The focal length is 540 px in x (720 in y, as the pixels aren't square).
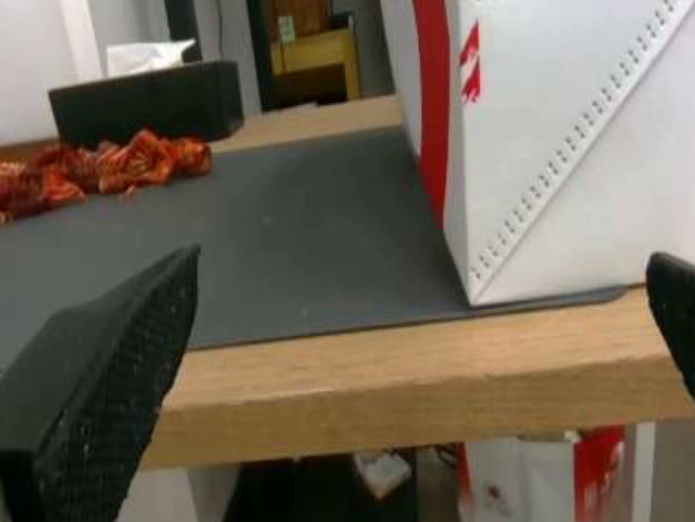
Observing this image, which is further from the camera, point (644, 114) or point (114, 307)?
point (644, 114)

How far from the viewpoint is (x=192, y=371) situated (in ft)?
0.778

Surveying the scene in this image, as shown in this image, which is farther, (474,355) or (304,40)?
(304,40)

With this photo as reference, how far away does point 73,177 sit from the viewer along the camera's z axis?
0.554 metres

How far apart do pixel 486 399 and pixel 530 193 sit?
6.5 centimetres

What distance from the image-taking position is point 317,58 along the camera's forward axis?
2369 millimetres

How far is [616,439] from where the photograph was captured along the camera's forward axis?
94.5 centimetres

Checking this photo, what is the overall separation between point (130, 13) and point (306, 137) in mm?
528

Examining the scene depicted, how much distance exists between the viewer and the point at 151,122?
2.393 feet

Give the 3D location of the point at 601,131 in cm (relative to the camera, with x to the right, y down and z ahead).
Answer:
(10.1, -3.8, 20.8)

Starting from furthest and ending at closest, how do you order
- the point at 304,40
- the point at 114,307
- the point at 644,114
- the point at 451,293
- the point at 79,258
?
the point at 304,40 → the point at 79,258 → the point at 451,293 → the point at 644,114 → the point at 114,307

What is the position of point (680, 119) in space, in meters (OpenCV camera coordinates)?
(0.133, -0.042, 0.207)

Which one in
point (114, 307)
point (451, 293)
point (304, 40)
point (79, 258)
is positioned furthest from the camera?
point (304, 40)

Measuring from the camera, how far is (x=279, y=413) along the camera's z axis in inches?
8.37

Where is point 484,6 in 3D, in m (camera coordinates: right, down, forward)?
(0.051, -0.070, 0.195)

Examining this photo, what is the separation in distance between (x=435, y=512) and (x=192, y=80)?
35.78 inches

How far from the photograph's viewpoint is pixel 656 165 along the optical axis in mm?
212

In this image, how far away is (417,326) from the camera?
23.4 cm

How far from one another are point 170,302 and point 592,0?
173 mm

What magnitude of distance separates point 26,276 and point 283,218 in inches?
6.98

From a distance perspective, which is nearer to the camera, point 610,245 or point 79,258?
point 610,245

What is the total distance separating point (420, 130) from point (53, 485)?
0.245m

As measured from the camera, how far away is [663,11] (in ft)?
0.646
